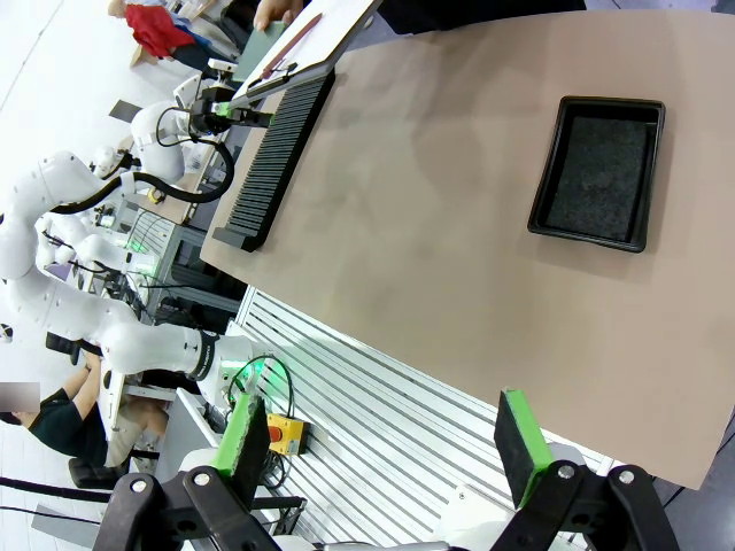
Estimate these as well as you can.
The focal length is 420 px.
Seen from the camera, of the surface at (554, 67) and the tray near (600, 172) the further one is the surface at (554, 67).
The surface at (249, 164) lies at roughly 1038 millimetres from the camera.
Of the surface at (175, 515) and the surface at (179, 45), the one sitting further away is the surface at (179, 45).
